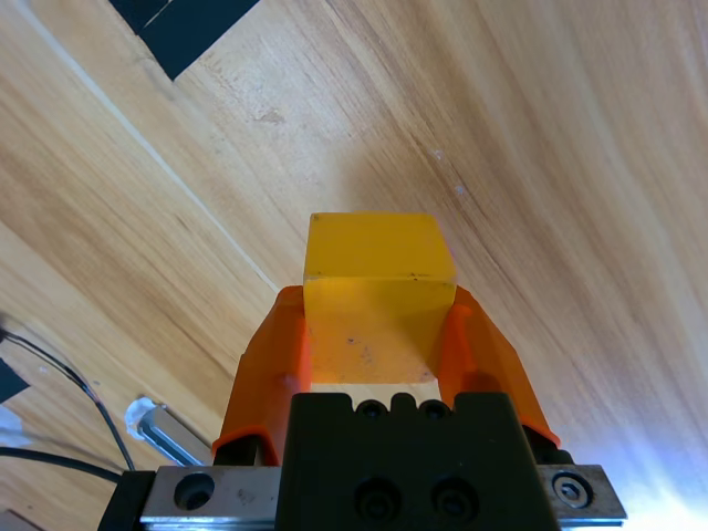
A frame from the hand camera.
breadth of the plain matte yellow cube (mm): 41
